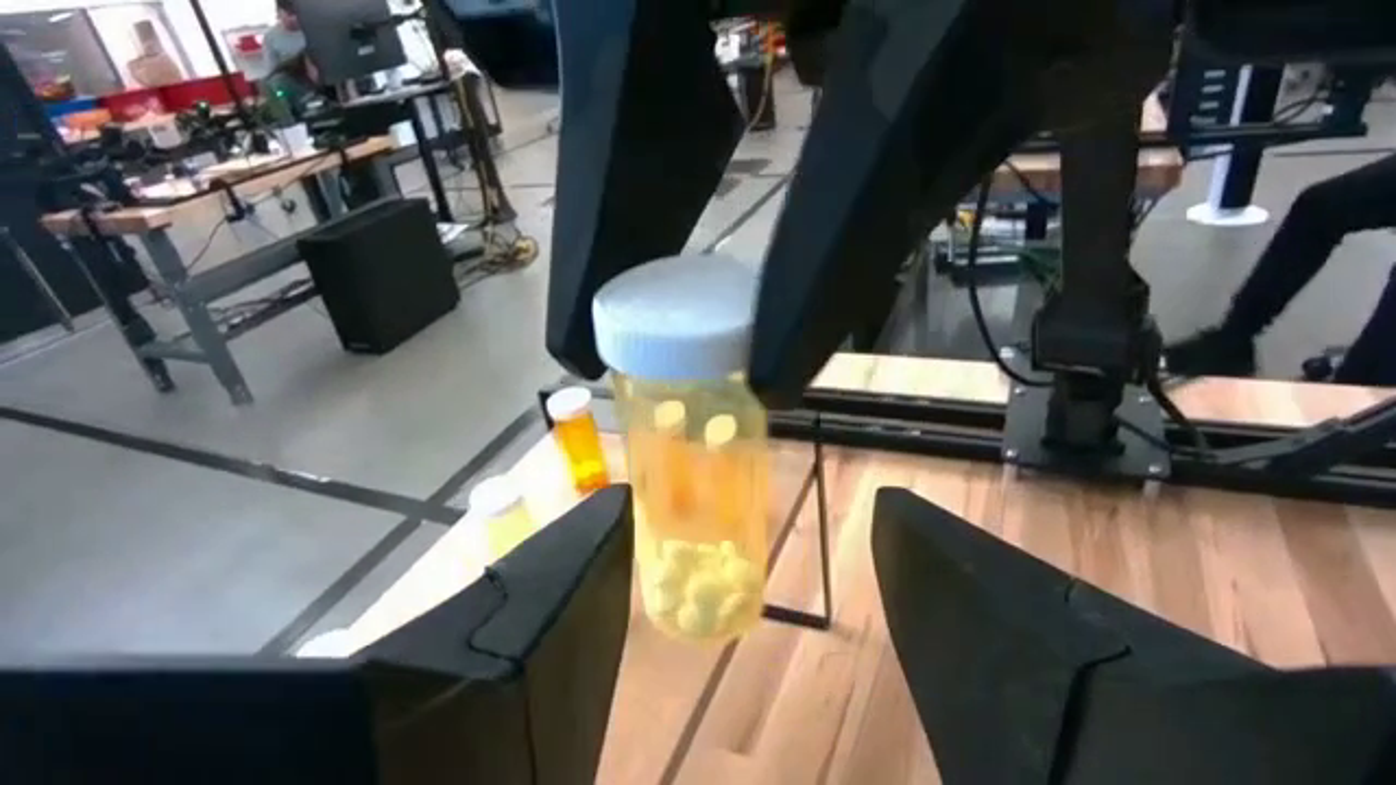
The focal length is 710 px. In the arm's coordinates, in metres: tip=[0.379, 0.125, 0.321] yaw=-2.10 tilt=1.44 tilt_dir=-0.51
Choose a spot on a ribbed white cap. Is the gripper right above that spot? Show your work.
Ribbed white cap: at (670, 308)
Where the gripper would land: (767, 521)
Offset right in the image ≈ -0.009 m
Offset up in the image ≈ 0.003 m
Image right, in the arm's axes = (cos(yaw), sin(yaw)) = (cos(-2.10), sin(-2.10)) = (-0.505, -0.863)
Image up, in the arm's axes = (-sin(yaw), cos(yaw)) = (0.863, -0.505)
Move = offset right * image right + offset up * image up = -0.009 * (-0.505, -0.863) + 0.003 * (0.863, -0.505) = (0.007, 0.006) m
Target = tip + move = (0.379, 0.125) + (0.007, 0.006) = (0.386, 0.131) m
Length of the move = sqrt(0.007^2 + 0.006^2) = 0.009 m
Lined up (within 0.02 m)? 0.009 < 0.02, so yes
